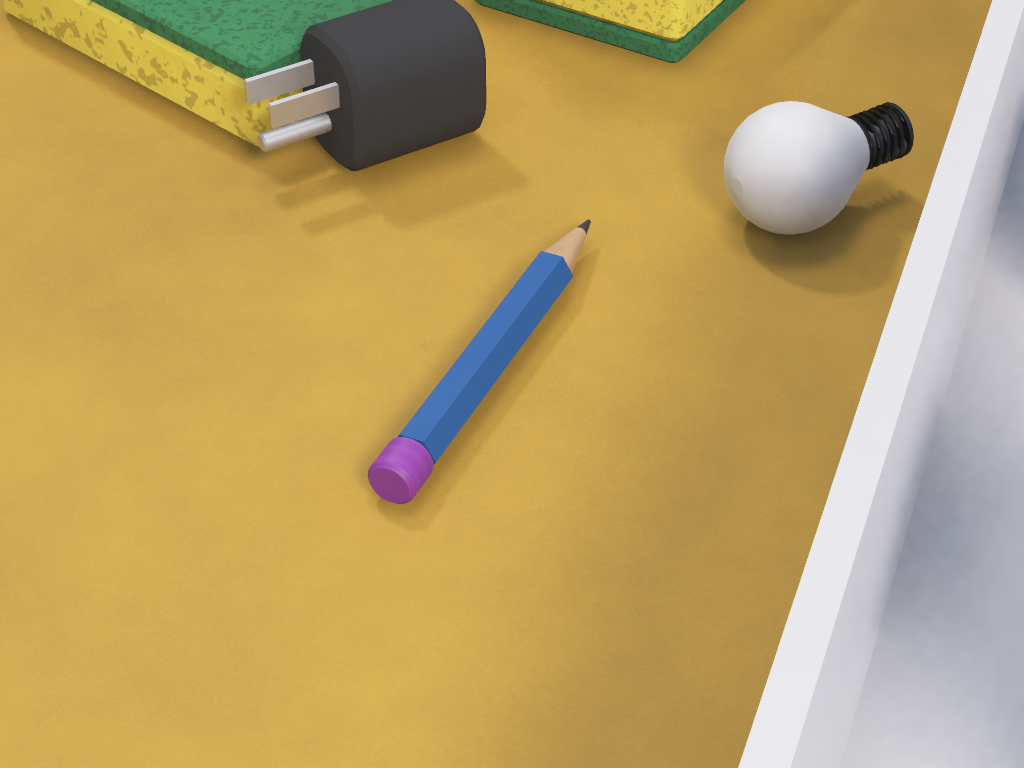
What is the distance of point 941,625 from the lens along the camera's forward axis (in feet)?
1.31

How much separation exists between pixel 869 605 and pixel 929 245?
6.4cm

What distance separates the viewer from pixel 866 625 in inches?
14.33

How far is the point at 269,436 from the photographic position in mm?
447

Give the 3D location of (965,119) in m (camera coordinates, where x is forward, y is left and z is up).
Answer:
(0.403, -0.086, 0.050)

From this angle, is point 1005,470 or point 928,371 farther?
point 1005,470

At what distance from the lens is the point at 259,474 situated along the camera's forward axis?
0.44 metres

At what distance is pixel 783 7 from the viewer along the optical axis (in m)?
0.59

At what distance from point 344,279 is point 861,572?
194 mm

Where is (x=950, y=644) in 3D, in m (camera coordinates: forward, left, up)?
(0.396, -0.082, -0.049)

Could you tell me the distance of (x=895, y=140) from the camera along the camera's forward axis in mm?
504

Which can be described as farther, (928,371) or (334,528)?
(334,528)

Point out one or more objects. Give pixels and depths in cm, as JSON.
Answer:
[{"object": "bulb", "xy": [808, 161], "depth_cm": 48.2}]

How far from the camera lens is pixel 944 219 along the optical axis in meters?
0.38

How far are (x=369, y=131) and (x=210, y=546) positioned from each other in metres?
0.13

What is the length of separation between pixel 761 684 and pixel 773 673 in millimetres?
101

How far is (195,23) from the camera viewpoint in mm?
531

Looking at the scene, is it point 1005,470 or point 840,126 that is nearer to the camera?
point 1005,470
